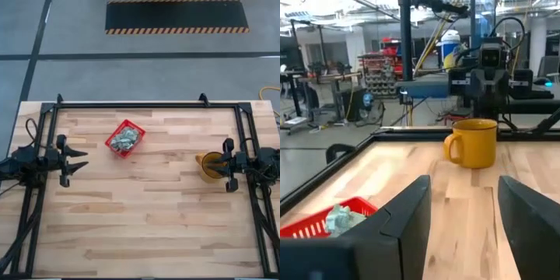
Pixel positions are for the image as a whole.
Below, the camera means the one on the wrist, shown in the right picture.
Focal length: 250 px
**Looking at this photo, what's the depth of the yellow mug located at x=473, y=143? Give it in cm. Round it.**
about 57 cm

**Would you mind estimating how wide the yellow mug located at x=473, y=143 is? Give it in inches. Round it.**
about 5 in

